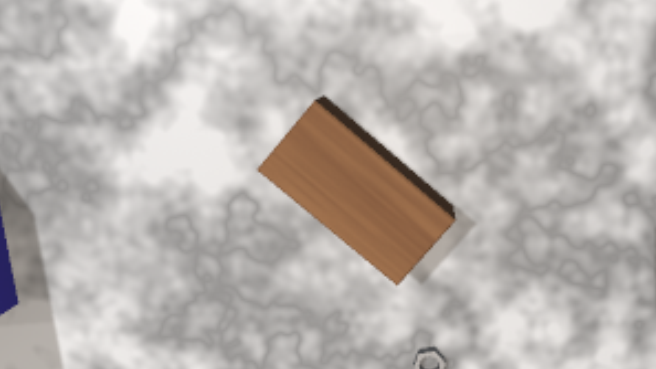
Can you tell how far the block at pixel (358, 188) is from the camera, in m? 0.246 m
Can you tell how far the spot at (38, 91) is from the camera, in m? 0.277 m
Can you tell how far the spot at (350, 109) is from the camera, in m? 0.267 m
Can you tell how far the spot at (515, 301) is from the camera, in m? 0.271 m
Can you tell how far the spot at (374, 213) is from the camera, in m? 0.247 m
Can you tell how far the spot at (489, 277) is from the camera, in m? 0.271 m
